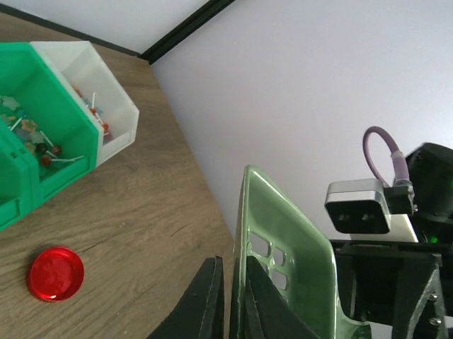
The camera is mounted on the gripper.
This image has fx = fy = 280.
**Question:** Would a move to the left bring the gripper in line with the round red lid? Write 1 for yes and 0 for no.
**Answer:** 1

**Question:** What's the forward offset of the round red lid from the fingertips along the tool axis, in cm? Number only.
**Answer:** 18.4

